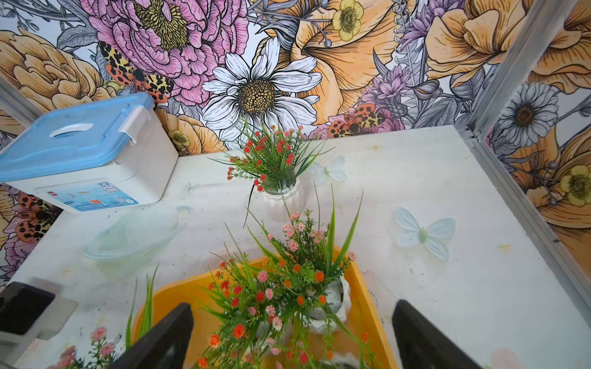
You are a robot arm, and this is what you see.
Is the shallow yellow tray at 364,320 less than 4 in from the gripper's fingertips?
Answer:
No.
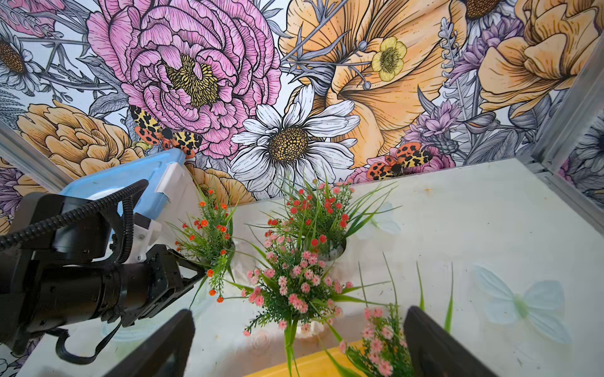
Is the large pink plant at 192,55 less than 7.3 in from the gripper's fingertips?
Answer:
No.
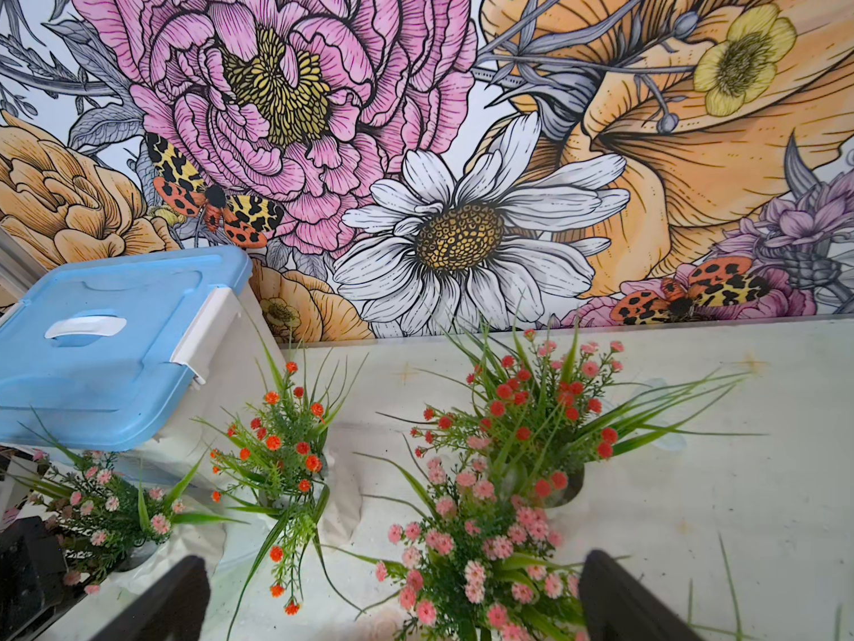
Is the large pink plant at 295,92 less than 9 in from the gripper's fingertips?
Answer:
No.
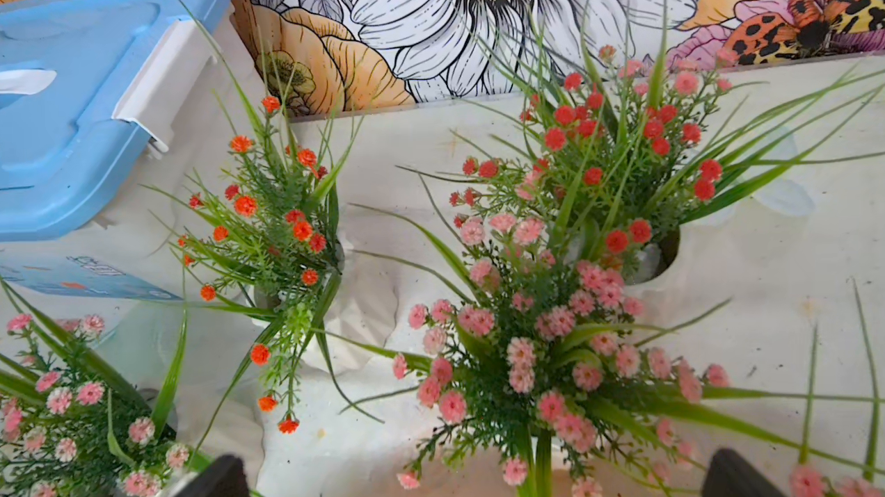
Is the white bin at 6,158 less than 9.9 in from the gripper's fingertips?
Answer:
No.
